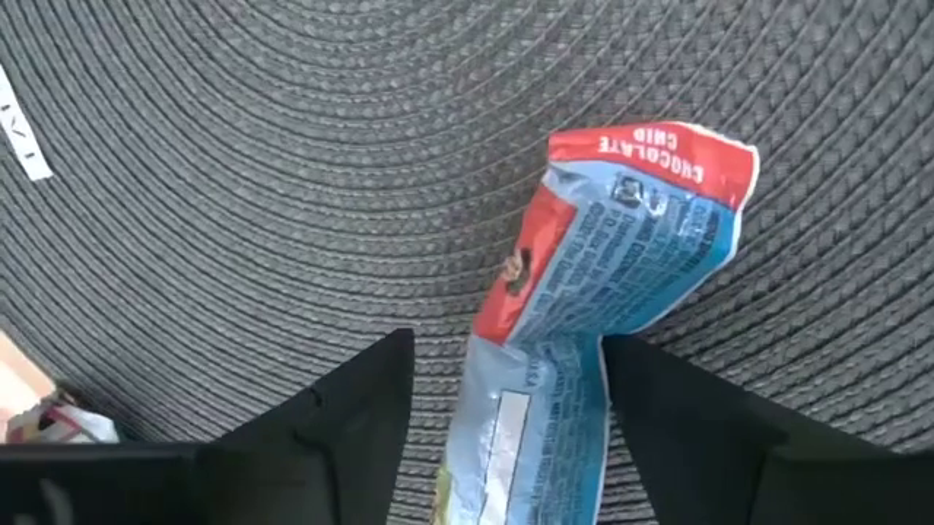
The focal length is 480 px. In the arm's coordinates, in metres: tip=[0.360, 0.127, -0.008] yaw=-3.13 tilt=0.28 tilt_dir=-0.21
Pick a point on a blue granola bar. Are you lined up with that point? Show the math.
Blue granola bar: at (585, 277)
Spot straight below the gripper: (514, 345)
Gap right in the image ~ 0.015 m
Gap up in the image ~ 0.023 m
Image right, in the arm's axes = (cos(yaw), sin(yaw)) = (cos(-3.13), sin(-3.13)) = (-1.000, -0.012)
Image up, in the arm's axes = (-sin(yaw), cos(yaw)) = (0.012, -1.000)
Move = gap right * image right + gap up * image up = 0.015 * (-1.000, -0.012) + 0.023 * (0.012, -1.000) = (-0.015, -0.023) m
Target = tip + move = (0.360, 0.127) + (-0.015, -0.023) = (0.345, 0.104) m
Distance to move = sqrt((-0.015)**2 + (-0.023)**2) = 0.027 m
Lined up (within 0.02 m)? 0.027 >= 0.02, so no
